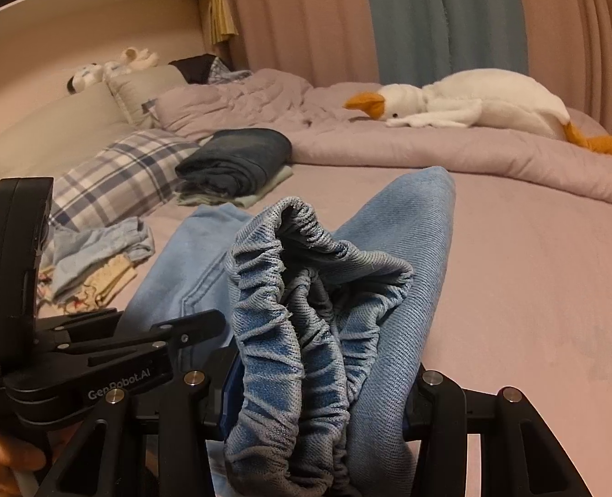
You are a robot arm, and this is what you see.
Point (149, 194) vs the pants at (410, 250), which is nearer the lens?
The pants at (410, 250).
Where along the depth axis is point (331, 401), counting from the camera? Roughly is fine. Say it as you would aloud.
Eight centimetres.
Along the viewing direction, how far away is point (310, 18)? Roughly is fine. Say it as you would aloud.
One hundred fourteen centimetres.
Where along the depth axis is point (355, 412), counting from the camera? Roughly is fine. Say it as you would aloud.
Eight centimetres.
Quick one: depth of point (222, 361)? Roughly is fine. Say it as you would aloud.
Nine centimetres.
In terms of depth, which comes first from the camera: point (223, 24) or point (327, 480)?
Point (327, 480).
